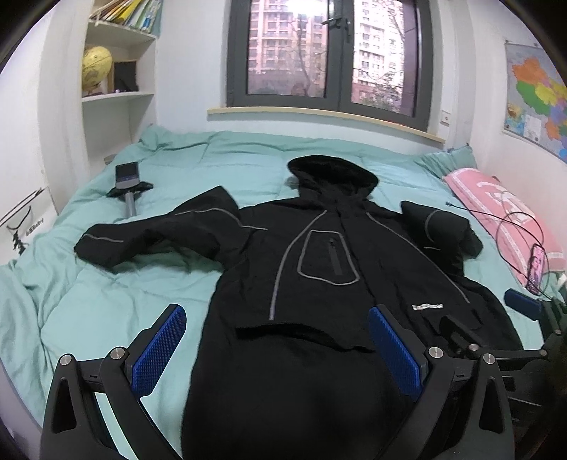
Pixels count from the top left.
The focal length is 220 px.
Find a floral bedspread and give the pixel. No floral bedspread in this image.
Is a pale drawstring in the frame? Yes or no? No.
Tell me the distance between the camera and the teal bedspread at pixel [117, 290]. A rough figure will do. About 289 mm.
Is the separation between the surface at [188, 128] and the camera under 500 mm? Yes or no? No.
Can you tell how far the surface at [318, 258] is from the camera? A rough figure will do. About 429 mm.
